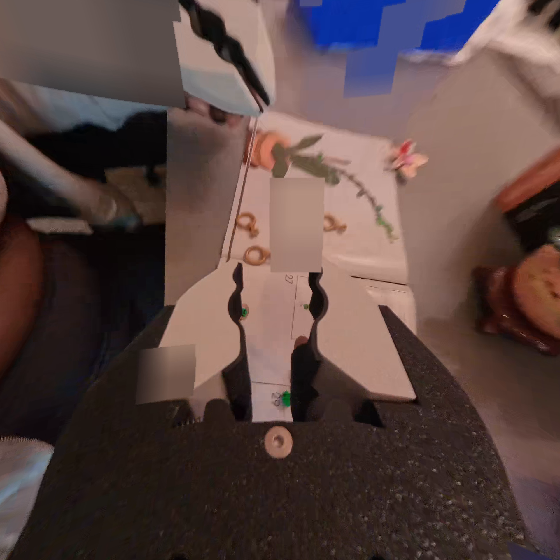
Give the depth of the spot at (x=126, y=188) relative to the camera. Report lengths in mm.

The estimated depth of the spot at (x=126, y=188) from the camera is 840 mm.

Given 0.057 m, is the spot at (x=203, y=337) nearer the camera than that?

No

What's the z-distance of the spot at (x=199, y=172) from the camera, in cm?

The camera sees the spot at (x=199, y=172) at a depth of 24.7 cm.

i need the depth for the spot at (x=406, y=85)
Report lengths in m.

Relative to the camera, the spot at (x=406, y=85) sits at a depth of 0.360 m.

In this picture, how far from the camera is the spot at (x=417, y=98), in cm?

Along the camera's viewing axis, the spot at (x=417, y=98) is 35.0 cm out.

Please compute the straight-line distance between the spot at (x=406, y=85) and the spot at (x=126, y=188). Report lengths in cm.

Measured in 3D, the distance from the spot at (x=406, y=85) to the spot at (x=126, y=188) is 88.5 cm.

